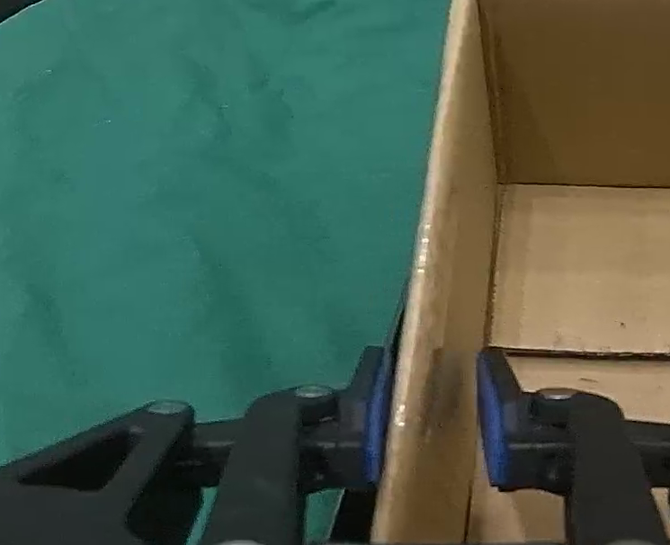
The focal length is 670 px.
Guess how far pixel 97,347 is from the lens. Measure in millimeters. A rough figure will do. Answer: 258 millimeters
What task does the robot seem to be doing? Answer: It seems to be gripping the side of a box, perhaps to move it.
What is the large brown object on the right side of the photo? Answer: It is an open cardboard box.
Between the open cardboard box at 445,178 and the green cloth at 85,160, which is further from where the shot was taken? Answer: the green cloth
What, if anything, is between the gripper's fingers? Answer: One wall of the brown cardboard container is between the fingers.
